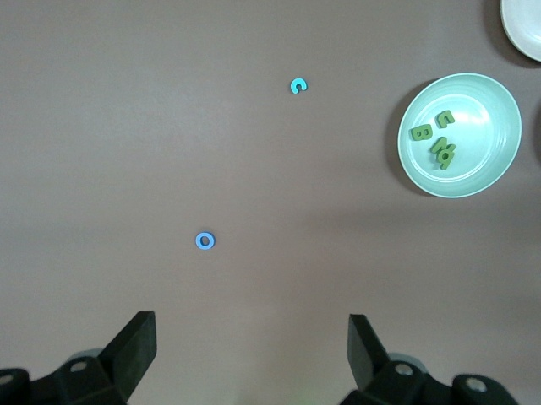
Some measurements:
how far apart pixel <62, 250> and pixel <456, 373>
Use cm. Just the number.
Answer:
79.6
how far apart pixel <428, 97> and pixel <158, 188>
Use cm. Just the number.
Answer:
47.8
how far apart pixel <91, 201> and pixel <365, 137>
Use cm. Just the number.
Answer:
49.4
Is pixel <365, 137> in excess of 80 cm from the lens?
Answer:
no
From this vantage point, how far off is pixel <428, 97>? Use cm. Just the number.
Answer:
52.5
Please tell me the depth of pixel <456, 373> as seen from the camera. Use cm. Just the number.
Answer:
64.6
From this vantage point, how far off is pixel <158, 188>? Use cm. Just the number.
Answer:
57.6
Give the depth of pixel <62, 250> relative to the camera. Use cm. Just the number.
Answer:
60.3
